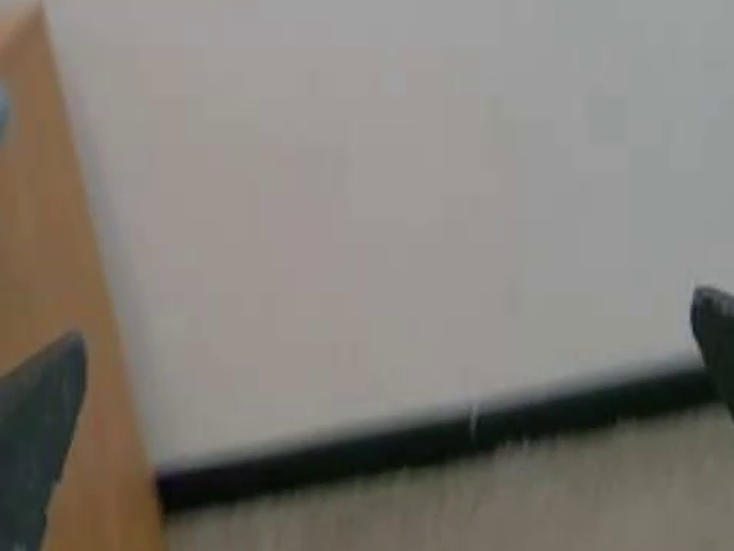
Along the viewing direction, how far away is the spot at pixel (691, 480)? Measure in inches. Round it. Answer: 33 in.
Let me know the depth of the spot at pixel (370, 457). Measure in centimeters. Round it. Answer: 87 cm.
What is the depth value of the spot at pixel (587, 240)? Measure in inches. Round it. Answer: 31 in.
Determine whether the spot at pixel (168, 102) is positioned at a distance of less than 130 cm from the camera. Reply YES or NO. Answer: YES.
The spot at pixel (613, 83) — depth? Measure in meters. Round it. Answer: 0.74 m.
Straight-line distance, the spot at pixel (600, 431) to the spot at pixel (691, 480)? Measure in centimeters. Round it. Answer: 11 cm.
